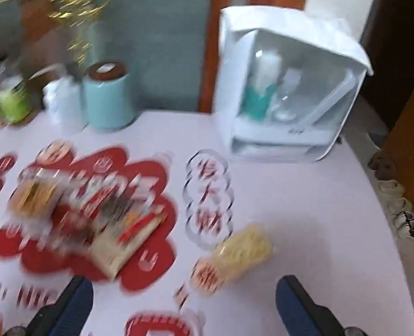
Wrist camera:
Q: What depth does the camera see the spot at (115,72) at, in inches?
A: 20
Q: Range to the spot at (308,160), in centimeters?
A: 59
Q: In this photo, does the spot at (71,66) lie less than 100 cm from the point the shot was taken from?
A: Yes.
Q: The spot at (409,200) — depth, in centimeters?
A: 162
